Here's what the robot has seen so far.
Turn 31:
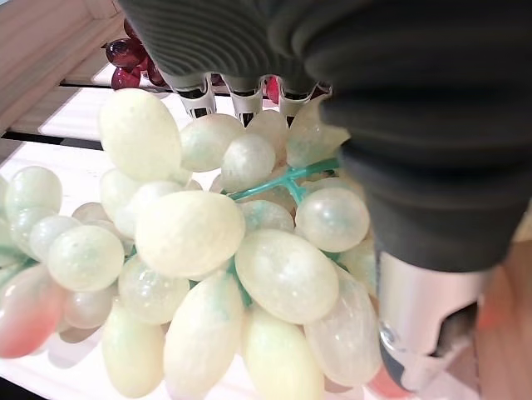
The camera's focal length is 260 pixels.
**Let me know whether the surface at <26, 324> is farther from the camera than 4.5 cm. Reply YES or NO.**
YES

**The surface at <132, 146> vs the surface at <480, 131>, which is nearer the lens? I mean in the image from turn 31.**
the surface at <480, 131>

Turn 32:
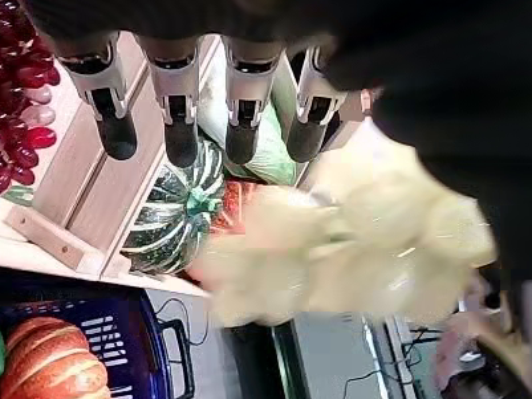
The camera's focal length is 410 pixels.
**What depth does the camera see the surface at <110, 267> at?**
about 40.6 cm

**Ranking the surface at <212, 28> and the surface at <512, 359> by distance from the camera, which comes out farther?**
the surface at <512, 359>

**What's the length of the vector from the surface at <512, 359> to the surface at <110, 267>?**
about 34.7 cm

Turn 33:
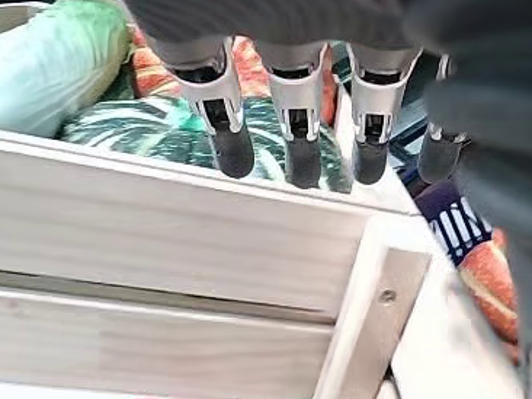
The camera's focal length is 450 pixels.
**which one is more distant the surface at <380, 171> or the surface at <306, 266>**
the surface at <306, 266>

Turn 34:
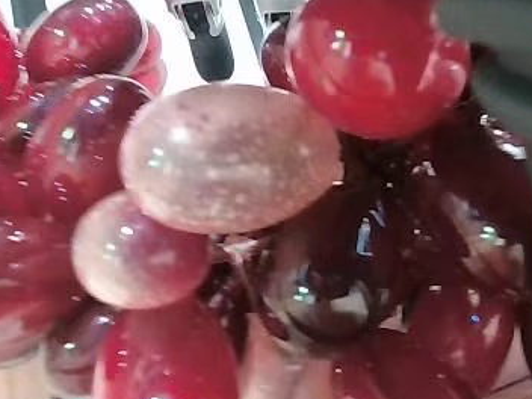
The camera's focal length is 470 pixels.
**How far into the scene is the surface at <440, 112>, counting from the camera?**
about 7.9 cm

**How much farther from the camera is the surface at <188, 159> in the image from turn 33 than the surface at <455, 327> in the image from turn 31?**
22.3 cm

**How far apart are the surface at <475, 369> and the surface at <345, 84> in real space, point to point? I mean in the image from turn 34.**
about 6.3 cm

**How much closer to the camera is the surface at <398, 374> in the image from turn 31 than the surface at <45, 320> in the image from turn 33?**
18.6 cm

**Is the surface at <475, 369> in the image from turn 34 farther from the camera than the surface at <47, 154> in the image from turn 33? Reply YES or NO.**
NO

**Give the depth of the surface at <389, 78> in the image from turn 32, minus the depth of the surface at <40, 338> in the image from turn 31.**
-3.4 cm

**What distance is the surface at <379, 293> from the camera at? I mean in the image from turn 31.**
about 7.6 cm

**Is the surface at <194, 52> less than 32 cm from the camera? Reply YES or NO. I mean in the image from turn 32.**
YES

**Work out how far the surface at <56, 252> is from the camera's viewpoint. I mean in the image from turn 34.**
about 9.9 cm

